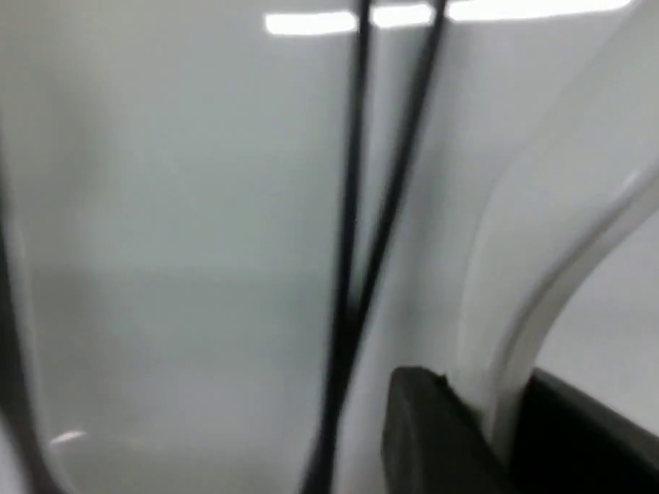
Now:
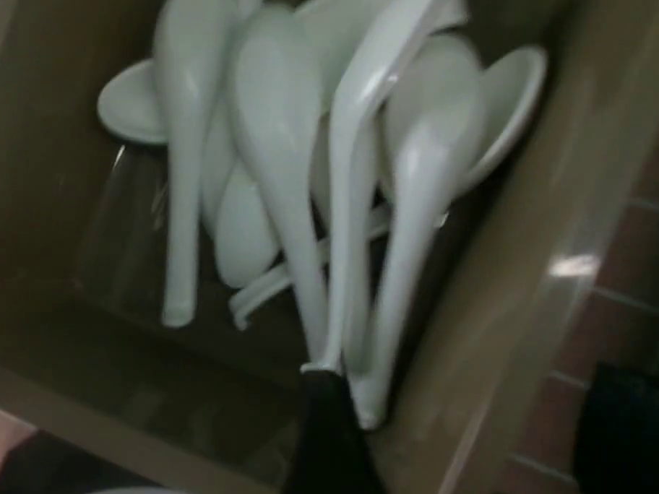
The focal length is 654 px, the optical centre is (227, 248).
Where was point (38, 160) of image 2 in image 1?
out of view
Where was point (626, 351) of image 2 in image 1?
out of view
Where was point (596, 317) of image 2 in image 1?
out of view
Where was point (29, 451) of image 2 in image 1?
out of view
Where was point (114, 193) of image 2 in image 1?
out of view
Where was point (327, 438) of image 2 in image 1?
on the gripper
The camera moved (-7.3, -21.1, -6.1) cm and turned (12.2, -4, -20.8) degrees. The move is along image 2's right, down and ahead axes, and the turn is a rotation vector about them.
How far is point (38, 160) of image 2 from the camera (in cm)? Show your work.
Same point in image 1: out of view, so can't triangulate
Depth by eye ≈ 29.8 cm
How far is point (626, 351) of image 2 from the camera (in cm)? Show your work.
Same point in image 1: out of view, so can't triangulate
Depth by eye ≈ 27.1 cm
